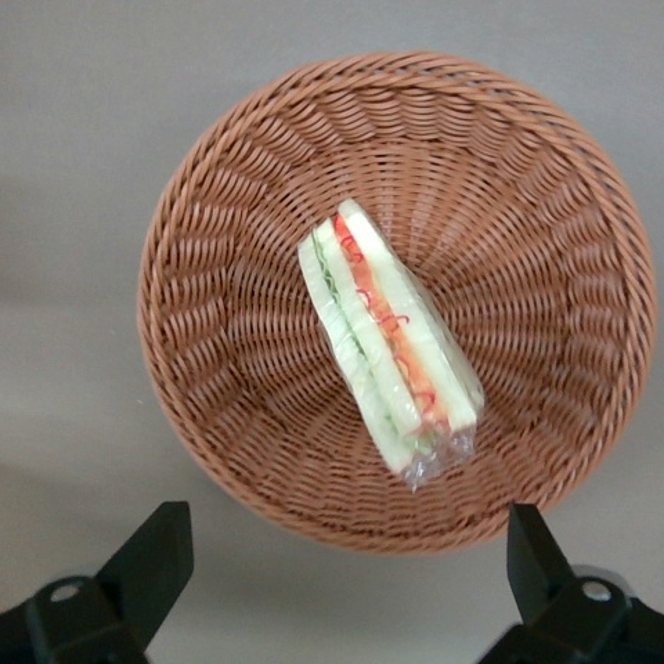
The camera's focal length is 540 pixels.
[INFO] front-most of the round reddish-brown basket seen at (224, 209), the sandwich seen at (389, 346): the sandwich
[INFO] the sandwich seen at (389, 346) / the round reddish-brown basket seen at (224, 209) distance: 13.8 centimetres
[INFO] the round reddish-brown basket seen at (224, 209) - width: 28.8 centimetres
